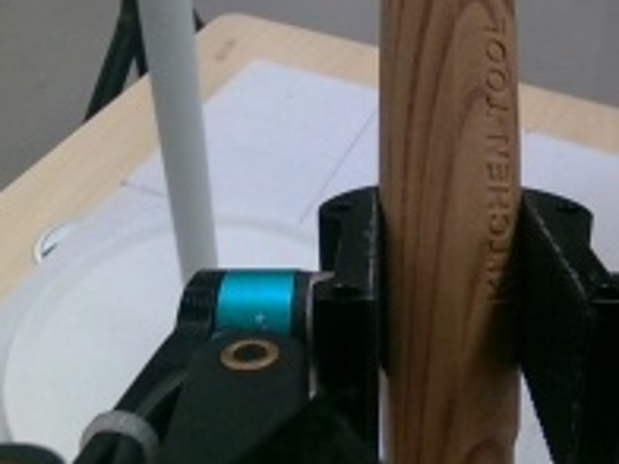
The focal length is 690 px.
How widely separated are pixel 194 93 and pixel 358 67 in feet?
1.258

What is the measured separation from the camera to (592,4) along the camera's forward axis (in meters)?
2.172

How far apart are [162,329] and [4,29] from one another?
68.99 inches

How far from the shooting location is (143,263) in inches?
16.77

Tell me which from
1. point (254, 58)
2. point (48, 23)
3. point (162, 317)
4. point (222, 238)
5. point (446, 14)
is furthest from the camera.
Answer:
point (48, 23)

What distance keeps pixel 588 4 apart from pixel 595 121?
1845 millimetres

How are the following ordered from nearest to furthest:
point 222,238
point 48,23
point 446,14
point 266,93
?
point 446,14 → point 222,238 → point 266,93 → point 48,23

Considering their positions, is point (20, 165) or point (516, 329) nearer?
point (516, 329)

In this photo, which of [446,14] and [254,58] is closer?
[446,14]

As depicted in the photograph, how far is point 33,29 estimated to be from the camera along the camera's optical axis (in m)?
1.886

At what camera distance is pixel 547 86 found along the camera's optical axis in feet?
5.865

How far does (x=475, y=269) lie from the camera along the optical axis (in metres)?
0.083

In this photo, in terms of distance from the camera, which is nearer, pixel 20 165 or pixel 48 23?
pixel 20 165

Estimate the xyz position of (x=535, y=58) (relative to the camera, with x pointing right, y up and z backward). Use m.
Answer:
(0.650, 0.500, -1.902)

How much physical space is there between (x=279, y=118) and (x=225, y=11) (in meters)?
1.588

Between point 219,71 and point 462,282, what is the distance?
0.582 meters

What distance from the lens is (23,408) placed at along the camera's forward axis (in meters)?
0.354

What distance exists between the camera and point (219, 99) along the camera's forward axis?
57.6 centimetres

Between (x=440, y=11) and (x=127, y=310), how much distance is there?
1.132 feet

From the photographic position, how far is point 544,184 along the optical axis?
0.503m

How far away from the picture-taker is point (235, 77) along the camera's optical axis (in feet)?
1.972

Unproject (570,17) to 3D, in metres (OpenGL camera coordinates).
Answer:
(0.835, 0.689, -2.102)

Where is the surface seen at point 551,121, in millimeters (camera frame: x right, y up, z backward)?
(212, 97, -580)
